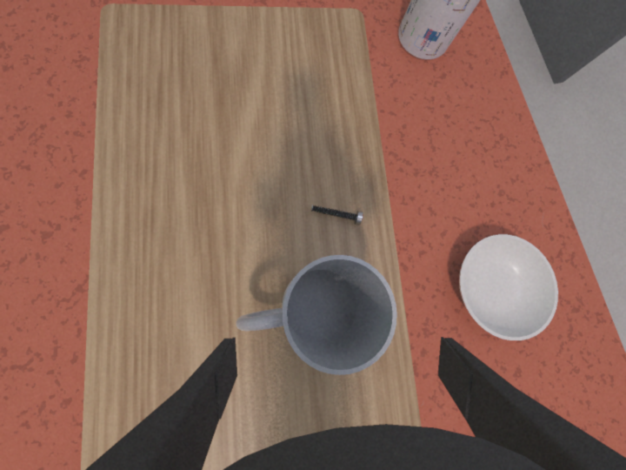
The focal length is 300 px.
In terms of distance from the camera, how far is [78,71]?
12.77 inches

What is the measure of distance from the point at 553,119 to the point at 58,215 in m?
1.517

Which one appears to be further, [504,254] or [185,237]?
[504,254]

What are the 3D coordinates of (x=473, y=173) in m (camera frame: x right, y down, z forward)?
(0.189, -0.072, 0.351)

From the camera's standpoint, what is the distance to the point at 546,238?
0.345m

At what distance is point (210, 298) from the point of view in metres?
0.293

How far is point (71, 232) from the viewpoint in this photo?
29.3 centimetres

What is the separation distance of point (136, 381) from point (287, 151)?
26.9 centimetres

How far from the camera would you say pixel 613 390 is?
320mm

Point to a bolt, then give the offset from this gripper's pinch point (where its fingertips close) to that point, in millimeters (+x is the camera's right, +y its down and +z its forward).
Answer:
(340,213), offset (18, -73, 187)

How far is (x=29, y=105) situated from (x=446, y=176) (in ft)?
1.501

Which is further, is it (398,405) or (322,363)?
(398,405)

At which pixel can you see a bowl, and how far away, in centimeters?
(509, 287), 32.5 centimeters

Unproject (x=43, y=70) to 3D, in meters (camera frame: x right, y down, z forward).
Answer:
(-0.289, -0.177, 0.321)

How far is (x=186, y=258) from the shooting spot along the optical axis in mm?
297

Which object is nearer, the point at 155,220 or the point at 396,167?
the point at 155,220

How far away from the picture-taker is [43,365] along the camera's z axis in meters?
0.270

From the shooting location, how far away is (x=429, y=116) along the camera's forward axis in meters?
0.359

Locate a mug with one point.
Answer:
[334, 315]

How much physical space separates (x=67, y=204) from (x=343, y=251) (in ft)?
0.927
